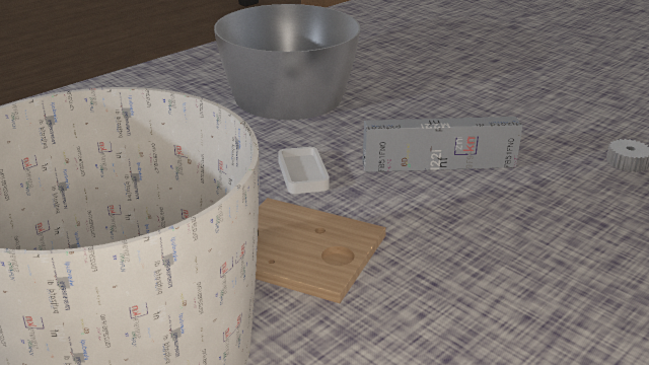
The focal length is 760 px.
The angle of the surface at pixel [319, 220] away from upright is 90 deg.
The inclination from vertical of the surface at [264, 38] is 12 deg.
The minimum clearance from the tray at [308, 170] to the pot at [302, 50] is 8.2 centimeters.
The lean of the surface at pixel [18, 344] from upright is 4 deg.
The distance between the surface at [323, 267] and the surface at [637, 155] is 36.2 centimeters.
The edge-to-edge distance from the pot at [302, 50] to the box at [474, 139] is 10.3 centimeters.
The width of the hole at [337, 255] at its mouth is 2.7 centimeters.
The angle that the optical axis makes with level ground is 30 deg.
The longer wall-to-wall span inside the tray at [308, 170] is 6.5 centimeters.
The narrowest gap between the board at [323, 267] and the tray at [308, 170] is 3.0 centimeters.
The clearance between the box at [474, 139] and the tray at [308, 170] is 4.1 centimeters.
